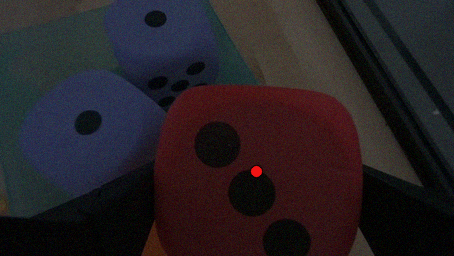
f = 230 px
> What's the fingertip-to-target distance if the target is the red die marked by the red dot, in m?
0.028 meters
